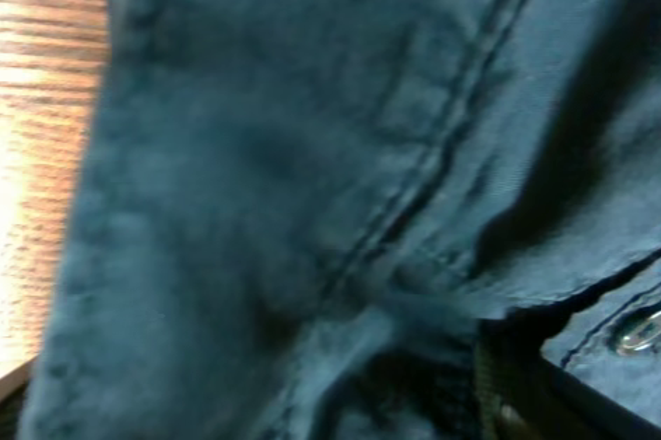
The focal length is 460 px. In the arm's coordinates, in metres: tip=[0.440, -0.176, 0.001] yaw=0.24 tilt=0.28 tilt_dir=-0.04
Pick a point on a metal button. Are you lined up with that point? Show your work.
Metal button: pixel (653, 322)
Spot straight below the gripper: (287, 349)
Gap right in the picture ≈ 0.073 m
Gap up in the picture ≈ 0.007 m
Picture right, in the arm's axes = (cos(yaw), sin(yaw)) = (cos(0.24), sin(0.24)) = (0.971, 0.238)
Picture up, in the arm's axes = (-sin(yaw), cos(yaw)) = (-0.238, 0.971)
Move = gap right × picture right + gap up × picture up = 0.073 × (0.971, 0.238) + 0.007 × (-0.238, 0.971) = (0.069, 0.024) m
Goal = tip + move = (0.440, -0.176) + (0.069, 0.024) = (0.509, -0.152) m
Distance to move = √(0.069² + 0.024²) = 0.073 m
Lined up (within 0.02 m)? 0.073 ≥ 0.02, so no
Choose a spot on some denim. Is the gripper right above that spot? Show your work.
Denim: pixel (413, 140)
Spot straight below the gripper: (287, 349)
Gap right in the picture ≈ 0.020 m
Gap up in the picture ≈ 0.047 m
Picture right, in the arm's axes = (cos(yaw), sin(yaw)) = (cos(0.24), sin(0.24)) = (0.971, 0.238)
Picture up, in the arm's axes = (-sin(yaw), cos(yaw)) = (-0.238, 0.971)
Move = gap right × picture right + gap up × picture up = 0.020 × (0.971, 0.238) + 0.047 × (-0.238, 0.971) = (0.008, 0.050) m
Goal = tip + move = (0.440, -0.176) + (0.008, 0.050) = (0.448, -0.126) m
Distance to move = √(0.008² + 0.050²) = 0.051 m
Lined up (within 0.02 m)? 0.051 ≥ 0.02, so no
